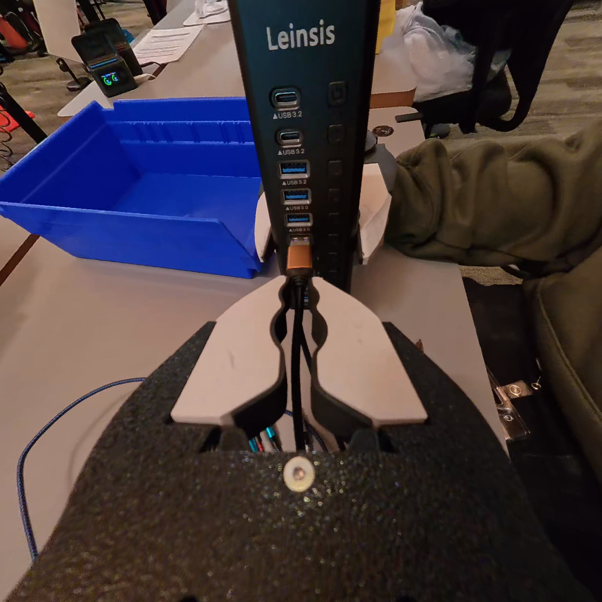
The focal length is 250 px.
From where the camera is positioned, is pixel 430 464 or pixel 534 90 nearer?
pixel 430 464

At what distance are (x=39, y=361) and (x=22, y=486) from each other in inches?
4.76

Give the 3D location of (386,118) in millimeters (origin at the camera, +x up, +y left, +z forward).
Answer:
(320, -150, 443)

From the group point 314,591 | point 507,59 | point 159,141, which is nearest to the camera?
point 314,591

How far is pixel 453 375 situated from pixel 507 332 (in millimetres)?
99

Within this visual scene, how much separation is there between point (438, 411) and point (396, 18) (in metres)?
0.97

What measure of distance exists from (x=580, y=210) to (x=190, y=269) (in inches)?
15.97

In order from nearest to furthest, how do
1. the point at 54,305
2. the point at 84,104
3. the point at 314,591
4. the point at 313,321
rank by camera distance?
the point at 314,591, the point at 313,321, the point at 54,305, the point at 84,104

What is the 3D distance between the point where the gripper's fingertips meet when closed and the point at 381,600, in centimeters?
12.0

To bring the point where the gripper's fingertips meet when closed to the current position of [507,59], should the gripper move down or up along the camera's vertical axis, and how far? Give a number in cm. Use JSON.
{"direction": "up", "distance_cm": 74.6}

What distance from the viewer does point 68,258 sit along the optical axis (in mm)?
352

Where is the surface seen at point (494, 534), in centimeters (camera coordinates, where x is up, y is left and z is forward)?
(-3.8, -3.2, 4.2)

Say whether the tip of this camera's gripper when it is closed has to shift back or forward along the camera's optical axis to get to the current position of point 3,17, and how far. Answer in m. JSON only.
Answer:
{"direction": "forward", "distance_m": 3.028}

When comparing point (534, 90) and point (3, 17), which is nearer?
point (534, 90)

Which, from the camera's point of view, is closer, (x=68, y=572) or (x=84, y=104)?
(x=68, y=572)

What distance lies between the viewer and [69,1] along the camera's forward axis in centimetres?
205.6

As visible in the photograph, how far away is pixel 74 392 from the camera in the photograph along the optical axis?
0.25 meters

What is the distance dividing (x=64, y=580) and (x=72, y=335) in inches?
13.27

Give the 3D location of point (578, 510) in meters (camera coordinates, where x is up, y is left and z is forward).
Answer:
(-0.160, -0.211, 0.192)

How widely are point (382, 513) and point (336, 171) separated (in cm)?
12.7

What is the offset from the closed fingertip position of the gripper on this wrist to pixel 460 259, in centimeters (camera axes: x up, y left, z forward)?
(3.5, -17.4, 13.2)

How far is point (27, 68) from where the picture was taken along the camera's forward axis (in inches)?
121.95

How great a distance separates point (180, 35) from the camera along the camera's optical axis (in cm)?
75.7

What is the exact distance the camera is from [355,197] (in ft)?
0.43

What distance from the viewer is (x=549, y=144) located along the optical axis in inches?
9.56

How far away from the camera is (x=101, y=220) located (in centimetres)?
24.1

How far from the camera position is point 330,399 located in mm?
68
